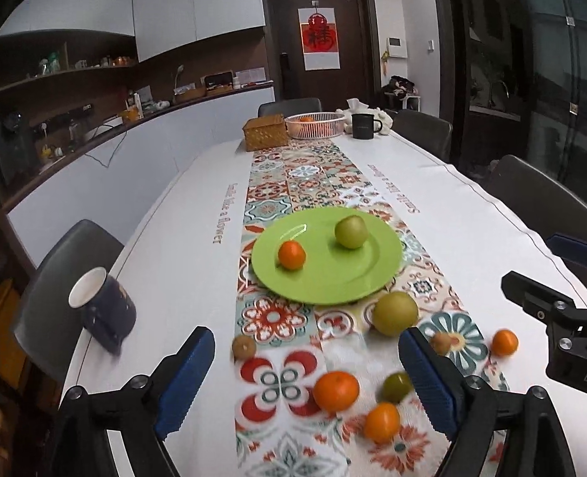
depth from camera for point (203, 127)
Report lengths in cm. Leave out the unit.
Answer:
182.3
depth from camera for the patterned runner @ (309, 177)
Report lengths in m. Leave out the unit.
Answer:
0.640
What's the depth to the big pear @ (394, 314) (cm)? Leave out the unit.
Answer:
23.6
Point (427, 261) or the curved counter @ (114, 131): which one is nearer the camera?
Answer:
point (427, 261)
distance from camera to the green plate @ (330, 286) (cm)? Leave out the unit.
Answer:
32.3
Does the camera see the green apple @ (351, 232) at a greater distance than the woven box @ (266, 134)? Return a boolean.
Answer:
False
